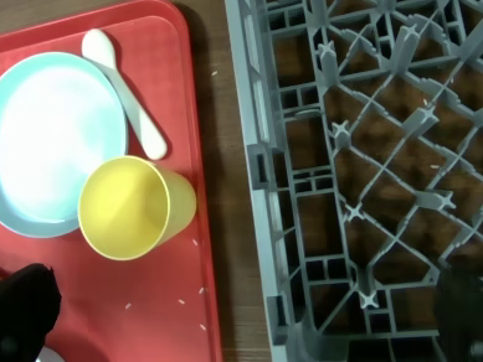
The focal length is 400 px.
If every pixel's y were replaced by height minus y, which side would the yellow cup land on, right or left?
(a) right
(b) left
(b) left

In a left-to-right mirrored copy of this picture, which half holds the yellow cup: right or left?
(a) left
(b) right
(b) right

